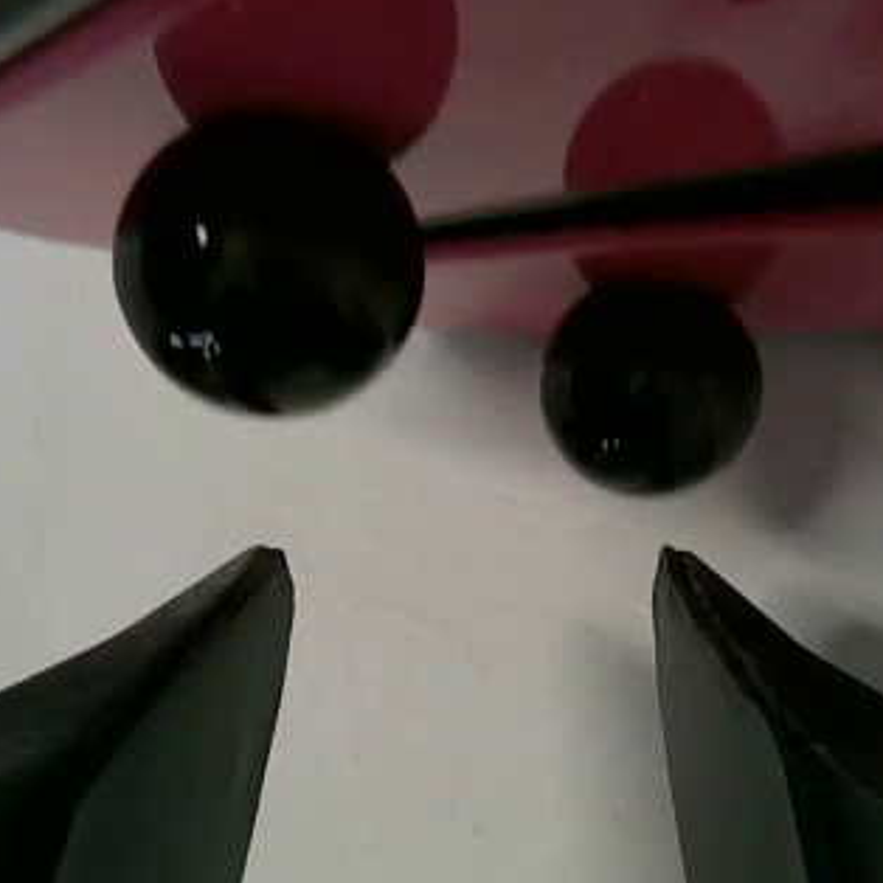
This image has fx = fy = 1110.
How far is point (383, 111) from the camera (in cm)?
9.9
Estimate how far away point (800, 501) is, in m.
0.171
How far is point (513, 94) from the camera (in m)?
0.091
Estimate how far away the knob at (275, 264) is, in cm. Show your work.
True size ~ 2.9 cm
Edges: (116, 264), (423, 264)
Apparent size = 423 - 116 = 307 px
Distance from the camera = focal length * true size / apparent size = 1110 * 2.9 / 307 = 10.5 cm
